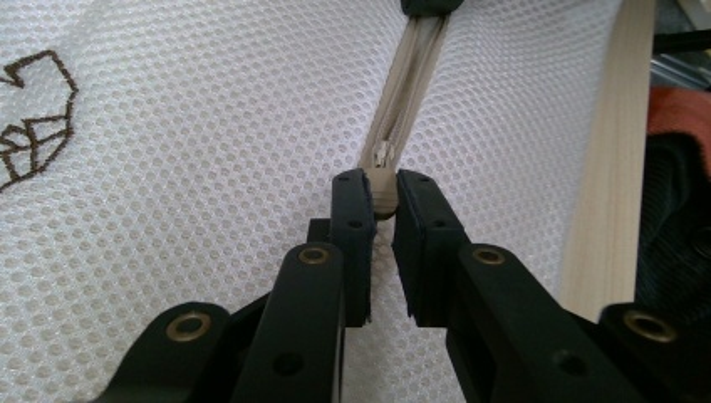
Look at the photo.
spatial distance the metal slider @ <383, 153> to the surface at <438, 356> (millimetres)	74
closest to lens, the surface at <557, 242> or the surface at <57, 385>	surface at <57, 385>
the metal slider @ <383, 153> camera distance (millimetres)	134
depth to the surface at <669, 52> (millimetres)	1120
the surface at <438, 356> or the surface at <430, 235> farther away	surface at <438, 356>
